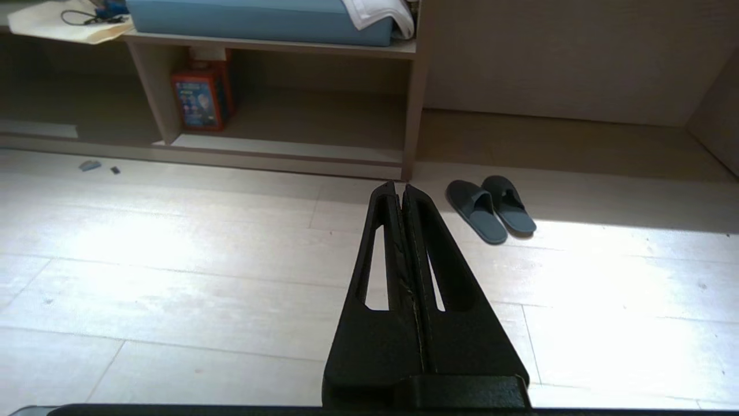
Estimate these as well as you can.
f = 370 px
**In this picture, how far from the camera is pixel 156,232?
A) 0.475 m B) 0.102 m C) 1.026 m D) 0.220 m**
C)

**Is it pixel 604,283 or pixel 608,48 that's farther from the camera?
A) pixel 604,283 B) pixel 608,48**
B)

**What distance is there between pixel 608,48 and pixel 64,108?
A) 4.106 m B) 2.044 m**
B)

